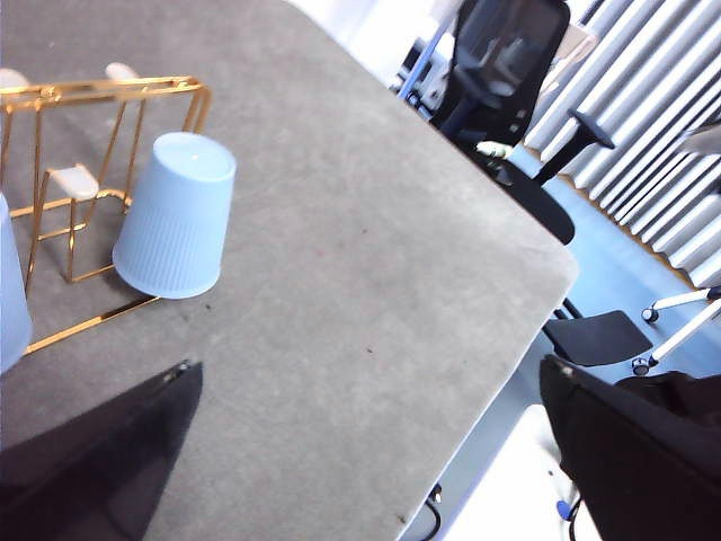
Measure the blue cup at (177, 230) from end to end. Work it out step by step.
True size ≈ 12.6 cm
Edges: (154, 295), (211, 139)
Size in the image = √((211 − 154)² + (295 − 139)²) = 166 px
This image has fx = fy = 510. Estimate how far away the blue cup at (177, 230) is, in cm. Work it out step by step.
Depth = focal length × true size / size in the image = 510 × 12.6 / 166 = 38.7 cm
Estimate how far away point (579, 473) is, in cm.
11.3
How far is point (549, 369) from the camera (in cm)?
12.7
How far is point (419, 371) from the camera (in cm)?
53.5
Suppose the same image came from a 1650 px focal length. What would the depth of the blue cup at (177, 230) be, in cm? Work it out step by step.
Depth = focal length × true size / size in the image = 1650 × 12.6 / 166 = 125.2 cm
